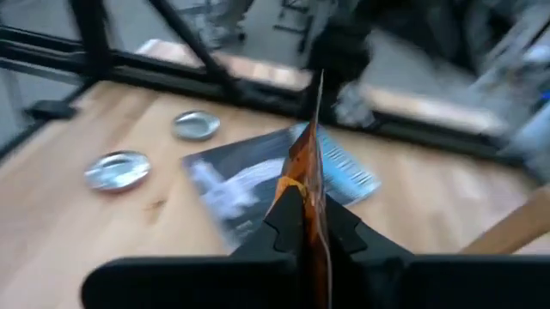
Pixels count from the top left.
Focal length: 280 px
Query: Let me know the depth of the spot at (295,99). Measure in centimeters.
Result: Approximately 46.2 cm.
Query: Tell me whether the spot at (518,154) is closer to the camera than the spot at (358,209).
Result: No.
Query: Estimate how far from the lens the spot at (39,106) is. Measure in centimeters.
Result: Approximately 36.5 cm.
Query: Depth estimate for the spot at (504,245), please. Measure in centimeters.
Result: Approximately 20.2 cm.
